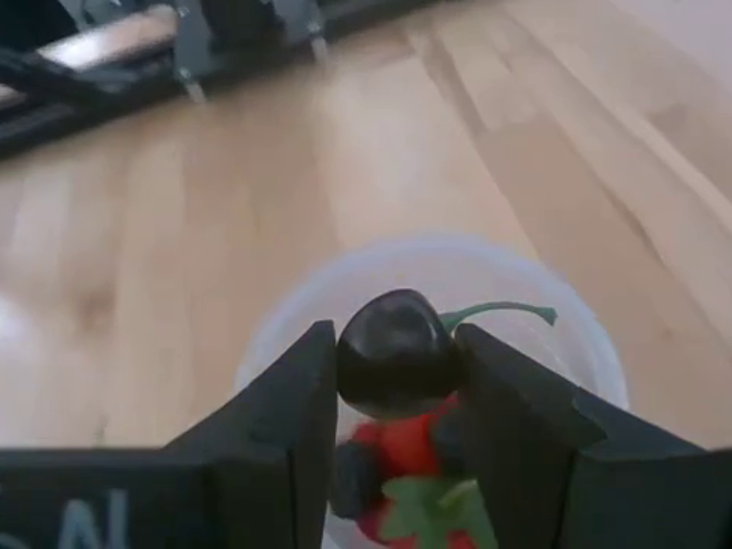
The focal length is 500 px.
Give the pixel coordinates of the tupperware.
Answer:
(577, 339)

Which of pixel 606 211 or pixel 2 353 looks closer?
pixel 606 211

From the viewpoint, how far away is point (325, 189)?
31.0cm

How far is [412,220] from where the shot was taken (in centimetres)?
28.0

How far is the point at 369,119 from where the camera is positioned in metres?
0.341

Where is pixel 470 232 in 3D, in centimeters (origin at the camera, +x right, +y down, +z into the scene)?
(5.6, -2.3, 26.7)

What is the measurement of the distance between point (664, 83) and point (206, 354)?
0.312 meters

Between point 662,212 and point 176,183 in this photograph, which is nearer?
point 662,212

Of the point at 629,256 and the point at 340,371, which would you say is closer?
the point at 340,371

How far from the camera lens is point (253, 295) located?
0.273m

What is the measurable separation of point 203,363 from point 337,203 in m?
0.122

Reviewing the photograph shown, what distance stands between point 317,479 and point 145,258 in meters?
0.272

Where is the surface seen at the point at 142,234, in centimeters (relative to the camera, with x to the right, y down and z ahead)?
(-15.0, -2.7, 32.4)

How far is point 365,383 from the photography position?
0.307 ft

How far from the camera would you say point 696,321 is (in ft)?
0.701

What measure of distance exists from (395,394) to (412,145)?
0.815 feet

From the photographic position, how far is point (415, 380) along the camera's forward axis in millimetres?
92

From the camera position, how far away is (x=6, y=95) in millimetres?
435
